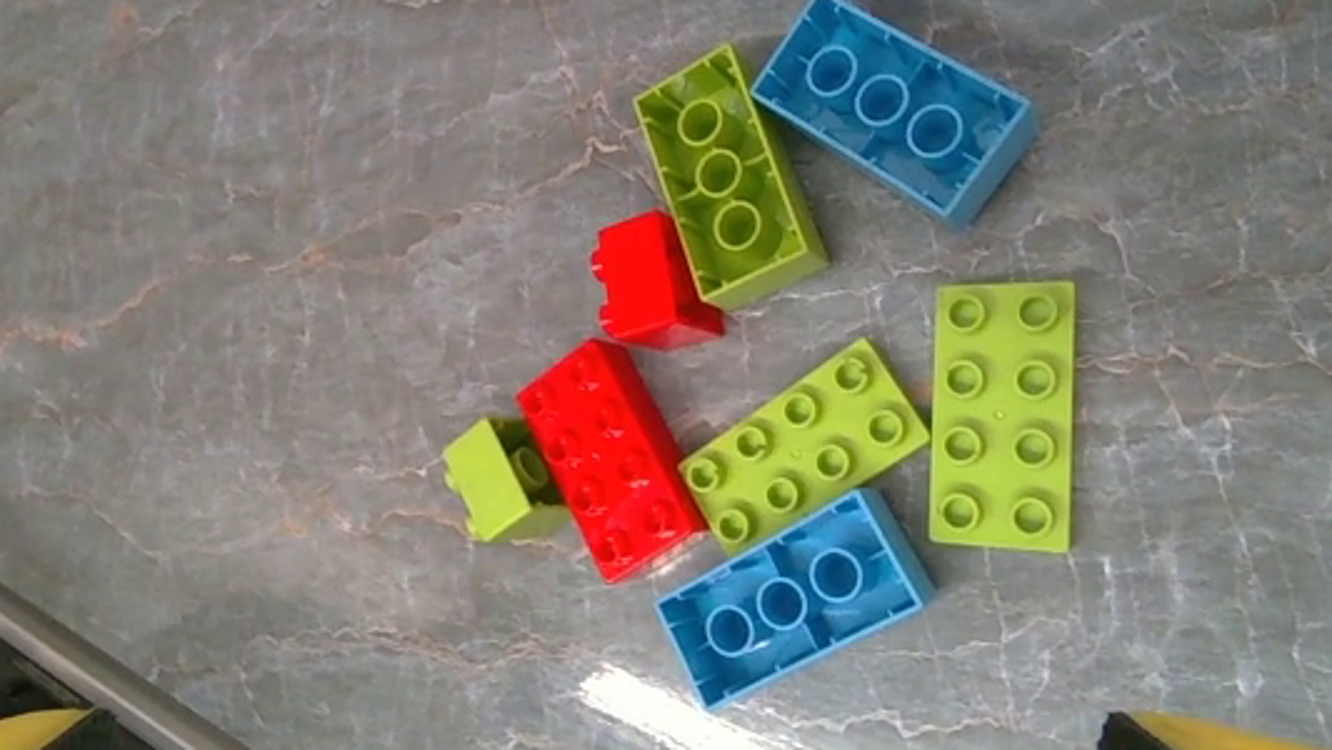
The lime brick at pixel (1005, 336) sits 23.4 cm from the camera.
From the image, the width of the lime brick at pixel (1005, 336) is estimated at 3.1 cm.
The lime-green studded plastic brick at pixel (845, 423) is roughly 3.0 cm across.
The blue lego at pixel (838, 573) has a width of 3.1 cm.
Lengthwise, the blue lego at pixel (838, 573) comes in at around 6.6 cm.
